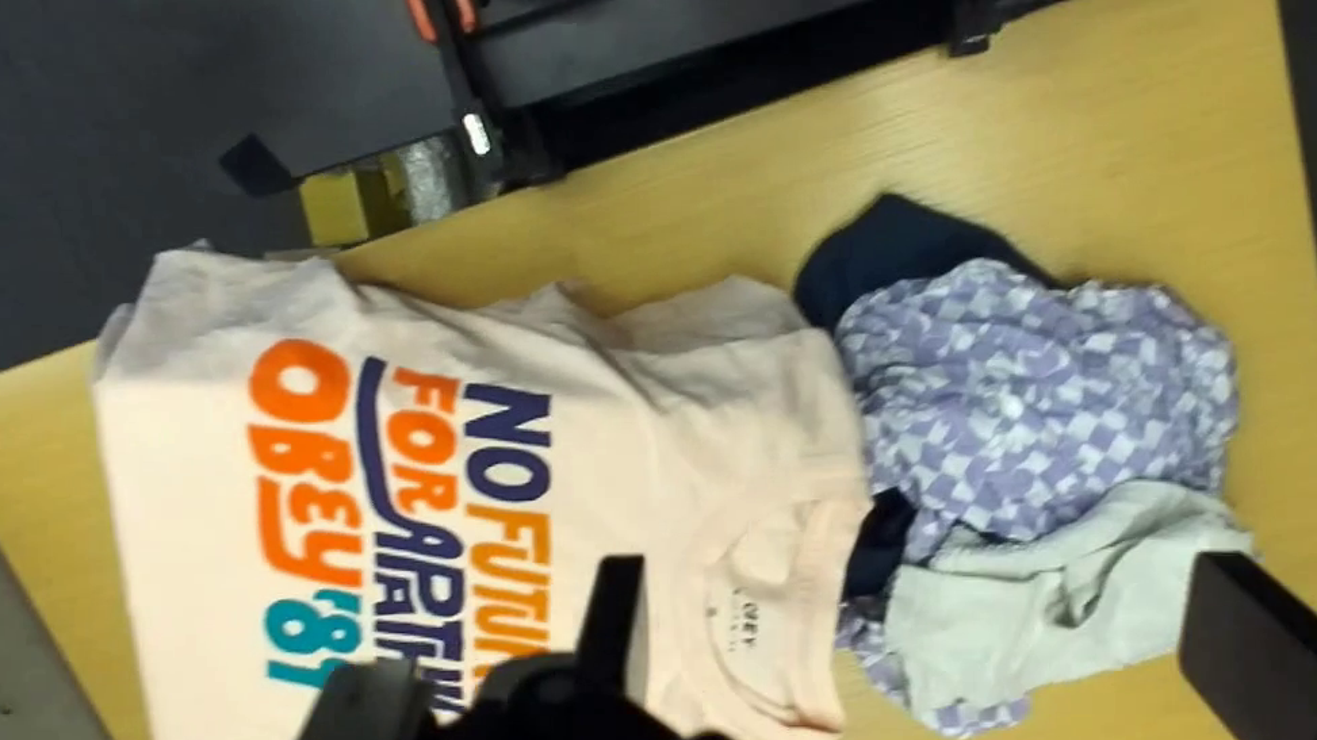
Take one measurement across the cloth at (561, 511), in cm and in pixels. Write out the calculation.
Real span: about 39.5 cm
Opposite edges: (118, 547), (864, 487)
Apparent span = sqrt((864 - 118)^2 + (547 - 487)^2) = 748 px
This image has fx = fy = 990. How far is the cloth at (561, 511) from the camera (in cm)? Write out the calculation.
Distance from the camera = focal length * real span / apparent span = 990 * 39.5 / 748 = 52.3 cm
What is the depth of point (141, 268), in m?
1.398
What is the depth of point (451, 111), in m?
0.513
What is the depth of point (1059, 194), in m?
0.605
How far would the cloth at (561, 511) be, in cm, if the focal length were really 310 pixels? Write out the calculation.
Distance from the camera = focal length * real span / apparent span = 310 * 39.5 / 748 = 16.4 cm
